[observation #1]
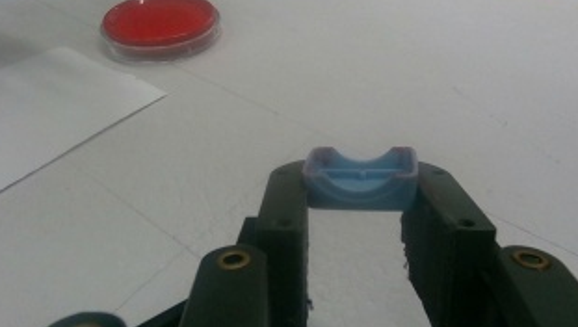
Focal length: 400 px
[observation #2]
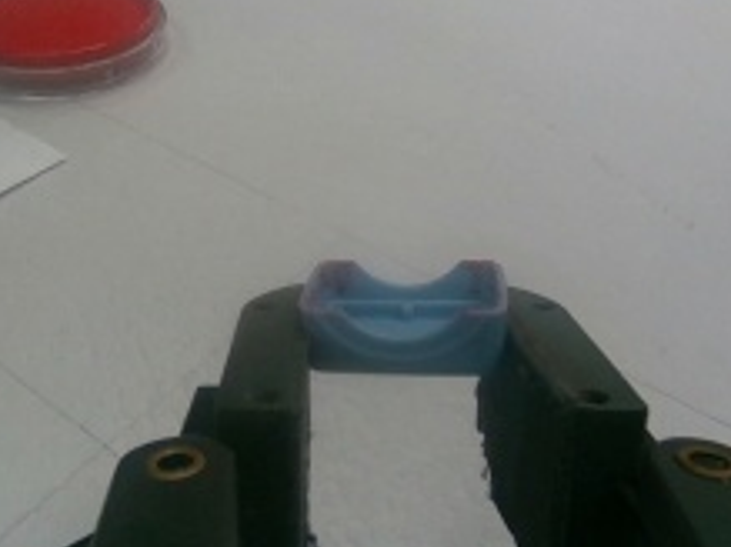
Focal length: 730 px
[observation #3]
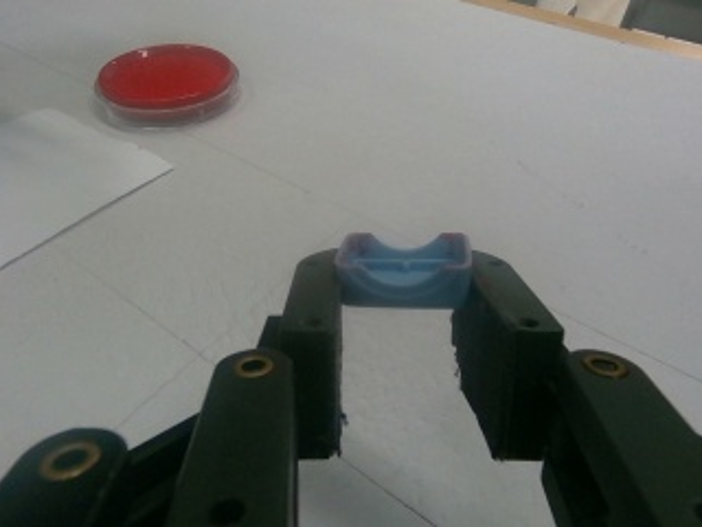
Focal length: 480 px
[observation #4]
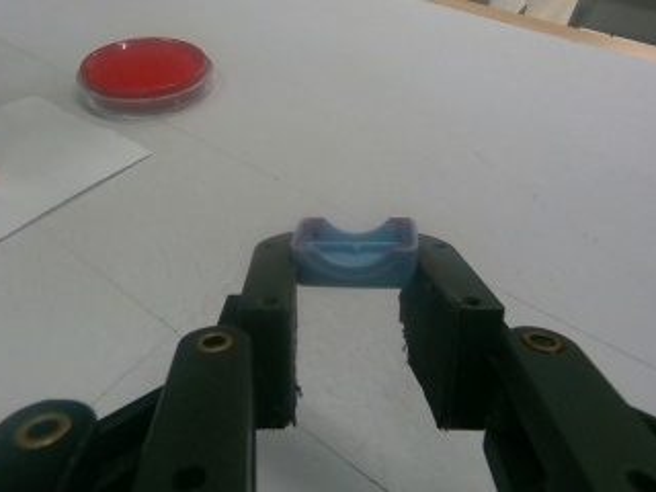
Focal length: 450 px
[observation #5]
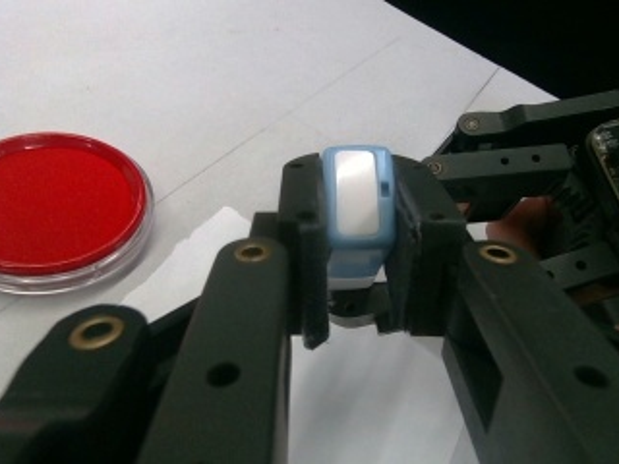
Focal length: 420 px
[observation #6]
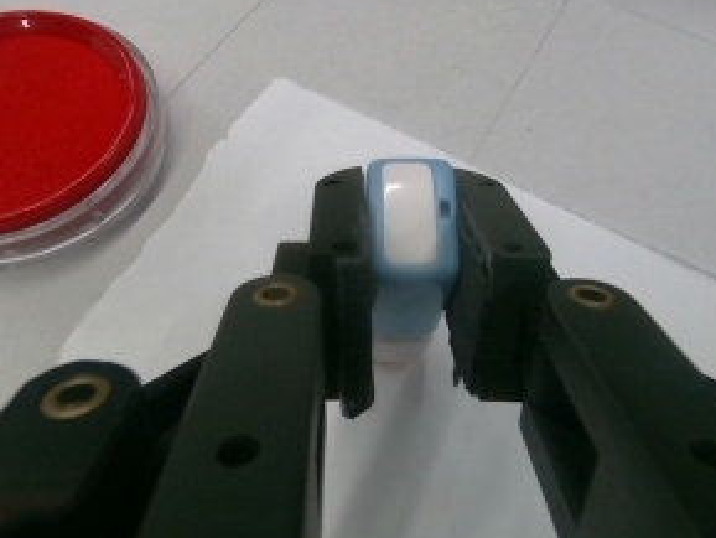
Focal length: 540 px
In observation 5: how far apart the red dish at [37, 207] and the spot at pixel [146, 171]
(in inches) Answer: About 2.2 inches, straight-line.
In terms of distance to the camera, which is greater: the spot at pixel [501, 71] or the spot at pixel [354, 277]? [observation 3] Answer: The spot at pixel [501, 71] is deeper.
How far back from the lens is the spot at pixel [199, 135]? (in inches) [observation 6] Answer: The camera is 6.3 inches from the spot at pixel [199, 135].
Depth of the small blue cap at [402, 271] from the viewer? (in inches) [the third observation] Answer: It's 3.1 inches away.
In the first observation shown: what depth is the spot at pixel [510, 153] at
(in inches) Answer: I'd estimate 7.9 inches.
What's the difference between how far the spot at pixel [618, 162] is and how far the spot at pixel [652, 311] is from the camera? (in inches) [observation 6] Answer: Looks like 0.8 inches.
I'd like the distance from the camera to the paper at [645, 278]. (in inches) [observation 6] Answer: I'd say 5.6 inches.
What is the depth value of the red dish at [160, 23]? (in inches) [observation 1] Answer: That's 11.2 inches.
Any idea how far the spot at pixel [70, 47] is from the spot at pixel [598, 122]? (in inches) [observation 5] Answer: Somewhere around 11.3 inches.
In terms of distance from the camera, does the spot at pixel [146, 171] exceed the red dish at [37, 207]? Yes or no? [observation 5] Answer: yes
